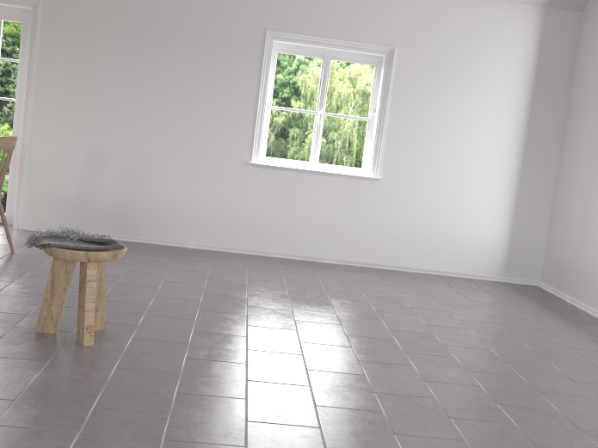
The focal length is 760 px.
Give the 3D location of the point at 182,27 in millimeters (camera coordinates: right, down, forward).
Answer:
(-1053, -1779, 6900)

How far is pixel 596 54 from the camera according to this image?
22.0ft

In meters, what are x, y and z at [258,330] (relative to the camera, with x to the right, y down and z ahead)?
(-0.24, 0.63, 4.51)

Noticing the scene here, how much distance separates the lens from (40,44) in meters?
6.84

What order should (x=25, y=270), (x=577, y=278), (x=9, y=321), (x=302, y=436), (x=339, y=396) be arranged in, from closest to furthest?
(x=302, y=436)
(x=339, y=396)
(x=9, y=321)
(x=25, y=270)
(x=577, y=278)

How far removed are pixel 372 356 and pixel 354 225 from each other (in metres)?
3.06

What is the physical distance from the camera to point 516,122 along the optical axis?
721 centimetres

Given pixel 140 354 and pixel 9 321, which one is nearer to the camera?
pixel 140 354

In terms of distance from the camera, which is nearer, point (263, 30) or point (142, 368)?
point (142, 368)

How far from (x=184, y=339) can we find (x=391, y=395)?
1.19 metres

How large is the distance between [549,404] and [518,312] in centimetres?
227

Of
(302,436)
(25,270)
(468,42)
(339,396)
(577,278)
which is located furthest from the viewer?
(468,42)

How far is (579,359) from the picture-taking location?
4740 millimetres

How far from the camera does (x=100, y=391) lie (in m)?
3.23

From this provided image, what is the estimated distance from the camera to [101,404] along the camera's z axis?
309 centimetres

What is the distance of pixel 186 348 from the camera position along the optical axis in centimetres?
398

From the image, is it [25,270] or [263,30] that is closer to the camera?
[25,270]

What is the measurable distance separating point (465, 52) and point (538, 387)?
3.94m

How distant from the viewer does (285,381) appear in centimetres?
365

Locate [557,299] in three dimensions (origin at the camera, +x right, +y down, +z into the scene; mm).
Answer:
(2307, 674, 6786)

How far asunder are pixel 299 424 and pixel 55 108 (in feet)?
15.6

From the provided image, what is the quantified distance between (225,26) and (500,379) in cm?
424

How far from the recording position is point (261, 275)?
20.4 feet
